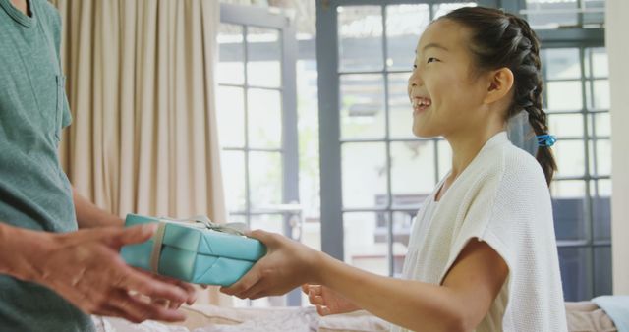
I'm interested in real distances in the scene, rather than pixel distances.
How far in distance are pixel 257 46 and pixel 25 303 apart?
332cm

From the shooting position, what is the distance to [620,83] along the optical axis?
3.19 metres

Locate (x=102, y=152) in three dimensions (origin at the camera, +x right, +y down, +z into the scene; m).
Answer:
(-1.07, -0.07, 3.32)

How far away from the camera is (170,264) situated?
0.93 metres

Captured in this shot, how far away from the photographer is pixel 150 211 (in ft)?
11.2

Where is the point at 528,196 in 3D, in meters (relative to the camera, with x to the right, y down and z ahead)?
(0.35, 0.05, 1.06)

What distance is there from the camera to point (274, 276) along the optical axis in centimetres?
100

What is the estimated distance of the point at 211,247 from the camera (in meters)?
0.95

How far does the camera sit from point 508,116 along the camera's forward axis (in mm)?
1332

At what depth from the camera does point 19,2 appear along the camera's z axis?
3.34 ft

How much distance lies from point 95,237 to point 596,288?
362cm

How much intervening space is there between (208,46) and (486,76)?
7.95 ft

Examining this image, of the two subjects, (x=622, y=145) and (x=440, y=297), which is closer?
(x=440, y=297)

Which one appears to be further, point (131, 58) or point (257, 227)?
point (257, 227)

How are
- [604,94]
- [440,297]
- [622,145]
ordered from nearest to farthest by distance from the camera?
[440,297]
[622,145]
[604,94]

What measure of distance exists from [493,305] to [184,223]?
0.53 metres

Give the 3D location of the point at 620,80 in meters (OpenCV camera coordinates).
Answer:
(1.49, -0.42, 3.19)

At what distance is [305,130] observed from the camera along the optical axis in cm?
1092

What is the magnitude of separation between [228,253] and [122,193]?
250 cm

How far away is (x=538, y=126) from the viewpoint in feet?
4.47

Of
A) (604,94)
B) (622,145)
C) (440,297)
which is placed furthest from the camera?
(604,94)

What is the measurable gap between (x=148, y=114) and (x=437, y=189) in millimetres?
2258

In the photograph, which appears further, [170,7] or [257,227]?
[257,227]
